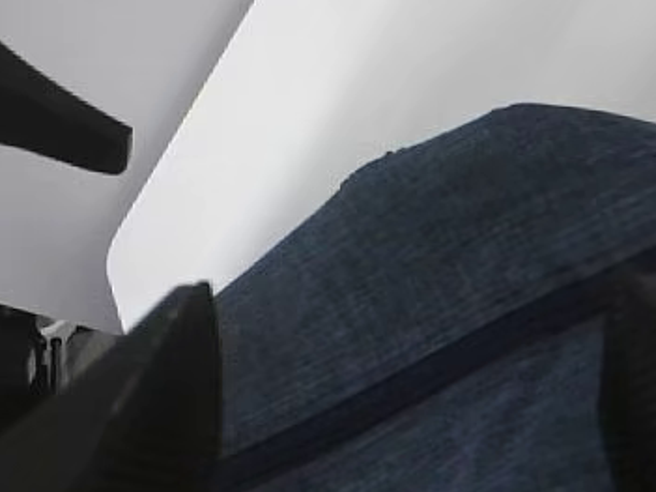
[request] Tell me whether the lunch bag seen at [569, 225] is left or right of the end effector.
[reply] right
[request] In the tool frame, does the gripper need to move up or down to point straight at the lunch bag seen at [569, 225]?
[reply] down
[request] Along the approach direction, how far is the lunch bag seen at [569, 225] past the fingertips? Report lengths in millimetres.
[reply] ~67 millimetres
